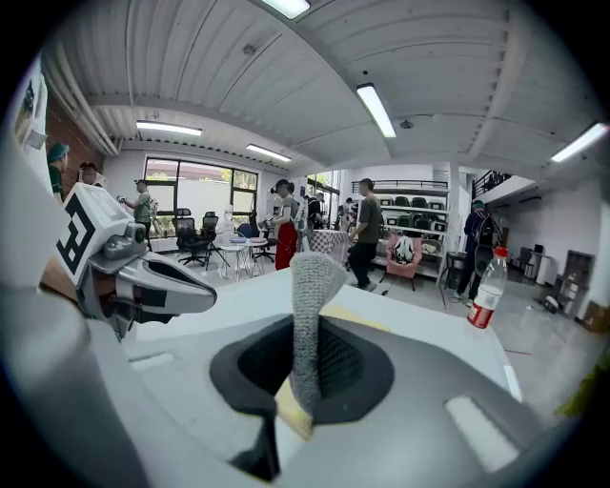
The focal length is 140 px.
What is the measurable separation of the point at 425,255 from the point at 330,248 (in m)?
2.234

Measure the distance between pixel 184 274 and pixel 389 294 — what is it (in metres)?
2.485

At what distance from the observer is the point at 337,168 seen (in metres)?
4.037

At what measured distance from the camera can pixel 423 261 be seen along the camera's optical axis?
2.733m

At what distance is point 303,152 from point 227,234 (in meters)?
2.948

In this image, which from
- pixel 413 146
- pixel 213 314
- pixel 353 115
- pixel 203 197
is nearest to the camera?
pixel 213 314

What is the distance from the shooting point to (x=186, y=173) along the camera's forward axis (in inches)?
124.76

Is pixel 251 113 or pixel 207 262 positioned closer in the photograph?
pixel 251 113

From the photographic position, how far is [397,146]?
2553 millimetres

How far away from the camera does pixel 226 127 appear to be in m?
2.291

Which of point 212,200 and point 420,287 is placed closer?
point 420,287

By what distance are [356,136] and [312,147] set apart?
45.39 inches

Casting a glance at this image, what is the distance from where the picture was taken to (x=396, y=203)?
283.2 centimetres

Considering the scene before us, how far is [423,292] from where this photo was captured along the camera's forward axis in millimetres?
1976

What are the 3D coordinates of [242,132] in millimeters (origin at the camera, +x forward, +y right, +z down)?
(2602, -1423, -2466)

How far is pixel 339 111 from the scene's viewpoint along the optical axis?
186.7 cm

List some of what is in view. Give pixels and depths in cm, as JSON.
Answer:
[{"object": "grey cloth", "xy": [307, 315], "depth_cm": 8.3}]

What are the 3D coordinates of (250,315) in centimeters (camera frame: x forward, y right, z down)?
(32.9, -14.2, 18.3)
